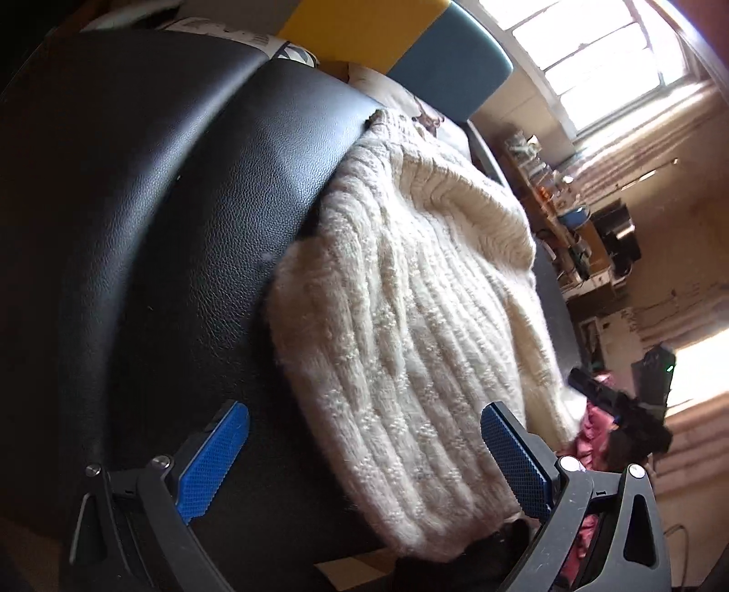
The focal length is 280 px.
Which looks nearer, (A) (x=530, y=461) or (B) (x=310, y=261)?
(A) (x=530, y=461)

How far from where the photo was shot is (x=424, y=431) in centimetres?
16.2

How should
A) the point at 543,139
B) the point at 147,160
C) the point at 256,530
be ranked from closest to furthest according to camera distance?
the point at 256,530 < the point at 147,160 < the point at 543,139

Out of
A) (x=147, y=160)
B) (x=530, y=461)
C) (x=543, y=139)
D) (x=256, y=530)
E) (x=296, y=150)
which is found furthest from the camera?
(x=543, y=139)

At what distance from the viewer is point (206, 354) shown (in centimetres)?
12.5

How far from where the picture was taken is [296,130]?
0.725 feet

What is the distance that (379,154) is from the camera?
0.629ft

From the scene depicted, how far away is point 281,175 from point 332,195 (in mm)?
65

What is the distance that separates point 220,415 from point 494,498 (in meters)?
0.189

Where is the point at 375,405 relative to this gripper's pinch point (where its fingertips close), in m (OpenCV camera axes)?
(0.006, 0.013, 0.016)

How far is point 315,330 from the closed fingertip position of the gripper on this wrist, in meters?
0.037

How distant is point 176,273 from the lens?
0.126 metres

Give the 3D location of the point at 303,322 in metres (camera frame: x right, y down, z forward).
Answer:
(-0.029, 0.002, 0.133)

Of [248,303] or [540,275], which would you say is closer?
[248,303]

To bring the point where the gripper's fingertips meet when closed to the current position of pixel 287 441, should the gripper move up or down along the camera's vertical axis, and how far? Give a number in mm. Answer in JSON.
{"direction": "down", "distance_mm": 30}

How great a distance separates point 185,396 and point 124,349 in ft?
0.131

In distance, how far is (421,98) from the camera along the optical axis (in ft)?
2.415

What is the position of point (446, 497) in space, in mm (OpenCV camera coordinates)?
(54, 117, 151)

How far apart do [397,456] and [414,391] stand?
0.138 ft

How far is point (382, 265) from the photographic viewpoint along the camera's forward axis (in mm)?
159

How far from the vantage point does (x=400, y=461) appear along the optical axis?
0.148 m

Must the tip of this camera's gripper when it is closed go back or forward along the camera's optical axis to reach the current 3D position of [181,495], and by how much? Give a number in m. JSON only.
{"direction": "back", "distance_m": 0.077}

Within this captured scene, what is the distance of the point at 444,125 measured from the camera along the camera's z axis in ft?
2.340

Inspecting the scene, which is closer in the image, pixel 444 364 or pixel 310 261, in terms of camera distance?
pixel 310 261

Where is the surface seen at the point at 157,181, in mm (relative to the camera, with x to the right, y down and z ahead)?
(-135, -89, 130)

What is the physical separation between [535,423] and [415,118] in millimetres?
795

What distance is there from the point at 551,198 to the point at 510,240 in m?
1.289
